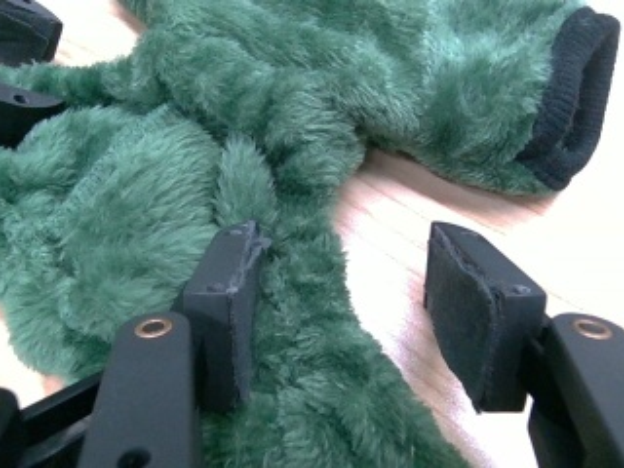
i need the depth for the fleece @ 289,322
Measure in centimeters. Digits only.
8.0
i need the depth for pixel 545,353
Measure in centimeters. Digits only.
6.4
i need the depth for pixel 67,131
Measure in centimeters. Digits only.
11.2
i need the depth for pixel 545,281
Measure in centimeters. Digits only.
11.1
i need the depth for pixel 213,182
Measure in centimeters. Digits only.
9.1
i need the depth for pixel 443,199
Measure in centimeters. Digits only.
12.4
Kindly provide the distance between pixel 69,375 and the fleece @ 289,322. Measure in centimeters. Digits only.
4.4
